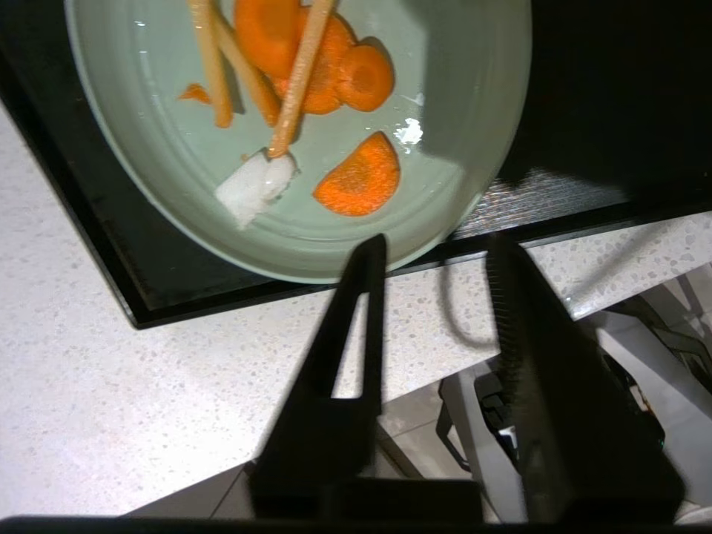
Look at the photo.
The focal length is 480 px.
* **nearer to lens (the spot at 226,307 / the spot at 103,339):** The spot at 226,307
* **depth to the spot at 156,119:** 252 millimeters
* **shallower of the spot at 271,206 and the spot at 615,188:** The spot at 615,188
* **camera-to-spot at 289,166 distance:** 244 millimeters
* **distance camera to the spot at 129,66:** 241 millimeters
